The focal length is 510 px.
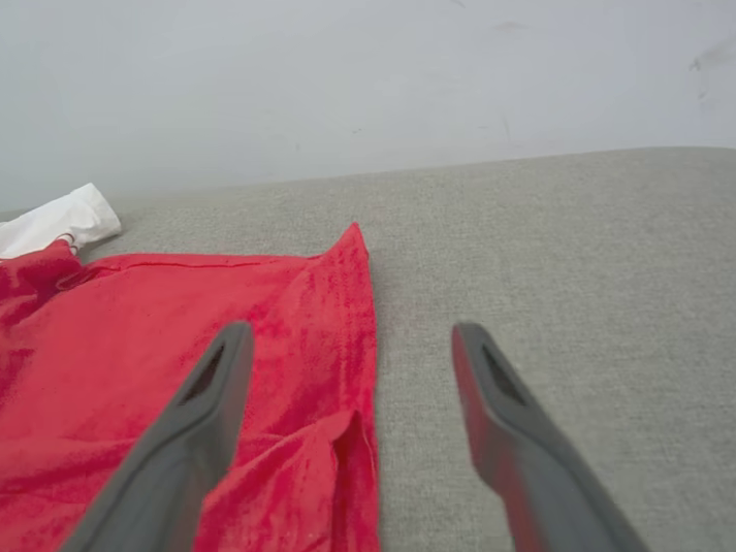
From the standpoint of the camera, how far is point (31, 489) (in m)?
0.184

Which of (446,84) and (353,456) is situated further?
(446,84)

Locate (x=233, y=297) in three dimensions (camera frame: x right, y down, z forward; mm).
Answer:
(-76, 12, 281)

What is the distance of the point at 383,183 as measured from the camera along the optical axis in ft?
1.353

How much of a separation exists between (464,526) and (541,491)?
4.84 inches

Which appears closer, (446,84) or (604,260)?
(604,260)

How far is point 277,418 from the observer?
0.205 m

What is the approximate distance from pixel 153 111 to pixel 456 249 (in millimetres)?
422

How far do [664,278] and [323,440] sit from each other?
20.5 cm

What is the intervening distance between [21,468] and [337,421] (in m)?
0.127

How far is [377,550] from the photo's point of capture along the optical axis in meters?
0.165

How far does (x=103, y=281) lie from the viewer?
306 mm

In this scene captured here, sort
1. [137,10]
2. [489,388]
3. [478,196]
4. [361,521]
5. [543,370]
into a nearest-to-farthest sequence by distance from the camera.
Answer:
1. [489,388]
2. [361,521]
3. [543,370]
4. [478,196]
5. [137,10]

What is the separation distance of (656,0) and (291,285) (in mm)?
472

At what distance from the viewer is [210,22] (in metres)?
0.513

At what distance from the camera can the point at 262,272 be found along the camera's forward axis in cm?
30.1

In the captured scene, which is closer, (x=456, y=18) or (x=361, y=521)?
(x=361, y=521)

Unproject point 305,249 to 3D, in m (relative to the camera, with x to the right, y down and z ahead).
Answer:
(-0.041, -0.017, 0.325)

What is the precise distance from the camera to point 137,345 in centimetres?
25.7

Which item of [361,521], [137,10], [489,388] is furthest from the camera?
[137,10]

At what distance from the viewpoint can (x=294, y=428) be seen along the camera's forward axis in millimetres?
204

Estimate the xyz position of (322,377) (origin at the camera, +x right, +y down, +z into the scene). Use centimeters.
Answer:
(-2.0, 4.5, 21.9)

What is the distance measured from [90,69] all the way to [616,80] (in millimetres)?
555
